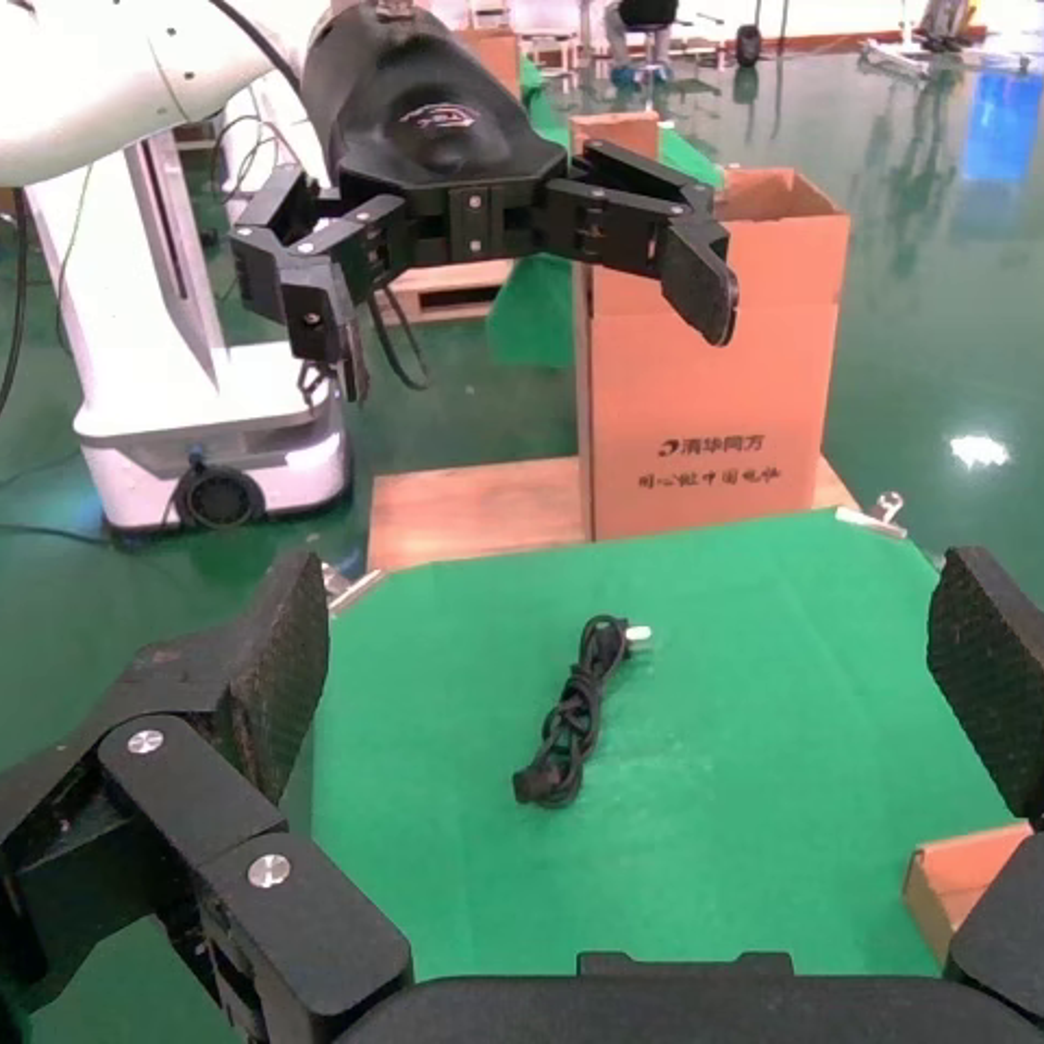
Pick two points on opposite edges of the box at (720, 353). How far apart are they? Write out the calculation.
Physical size ≈ 38.7 cm
Opposite edges: (577, 357), (831, 350)
Size in pixels = √((831 − 577)² + (357 − 350)²) = 254 px
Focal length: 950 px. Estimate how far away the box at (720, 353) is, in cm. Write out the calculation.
Distance = focal length × physical size ÷ size in pixels = 950 × 38.7 ÷ 254 = 144.7 cm
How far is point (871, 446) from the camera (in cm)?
210.3
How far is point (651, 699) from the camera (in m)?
0.788
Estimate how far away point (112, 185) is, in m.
1.890
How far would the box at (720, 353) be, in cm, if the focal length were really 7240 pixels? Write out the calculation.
Distance = focal length × physical size ÷ size in pixels = 7240 × 38.7 ÷ 254 = 1103.1 cm
